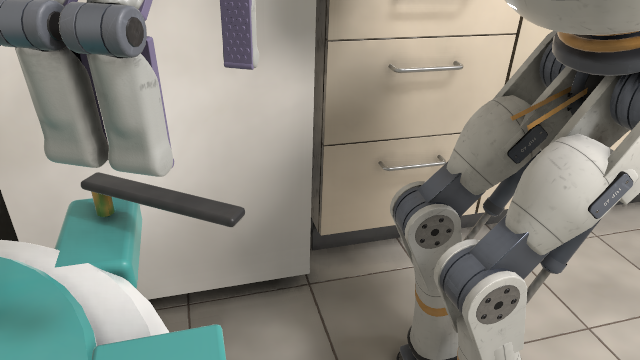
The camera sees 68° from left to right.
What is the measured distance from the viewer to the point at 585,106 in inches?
24.54

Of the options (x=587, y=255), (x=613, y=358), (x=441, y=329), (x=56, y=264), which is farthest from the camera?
(x=587, y=255)

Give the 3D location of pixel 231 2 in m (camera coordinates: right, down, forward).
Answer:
(-0.050, -0.099, 0.265)

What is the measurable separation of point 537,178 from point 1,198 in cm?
116.0

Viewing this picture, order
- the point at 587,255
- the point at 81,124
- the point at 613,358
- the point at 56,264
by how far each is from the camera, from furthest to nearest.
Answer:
1. the point at 587,255
2. the point at 613,358
3. the point at 56,264
4. the point at 81,124

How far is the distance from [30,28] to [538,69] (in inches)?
29.68

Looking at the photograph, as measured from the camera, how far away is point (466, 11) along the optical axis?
1.028 meters

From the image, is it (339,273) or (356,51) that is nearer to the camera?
(356,51)

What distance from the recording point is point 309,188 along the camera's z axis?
3.435 ft

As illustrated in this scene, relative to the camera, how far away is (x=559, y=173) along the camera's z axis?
58.5 centimetres

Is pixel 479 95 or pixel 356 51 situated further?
pixel 479 95

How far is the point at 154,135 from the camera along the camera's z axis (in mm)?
160

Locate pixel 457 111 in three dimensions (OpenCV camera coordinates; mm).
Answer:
(334, -166, 1150)

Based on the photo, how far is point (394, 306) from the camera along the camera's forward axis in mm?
1154

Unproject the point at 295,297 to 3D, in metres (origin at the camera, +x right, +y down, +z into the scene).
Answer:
(-0.061, 0.290, 1.170)

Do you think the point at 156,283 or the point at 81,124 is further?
the point at 156,283

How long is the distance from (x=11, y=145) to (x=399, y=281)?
35.80 inches

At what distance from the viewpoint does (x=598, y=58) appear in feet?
1.941

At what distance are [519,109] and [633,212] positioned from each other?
1.145 m

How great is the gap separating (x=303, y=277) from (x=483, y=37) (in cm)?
72.8

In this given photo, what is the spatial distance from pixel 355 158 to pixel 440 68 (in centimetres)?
28.1

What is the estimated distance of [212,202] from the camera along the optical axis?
0.303 meters

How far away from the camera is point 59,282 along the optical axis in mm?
278
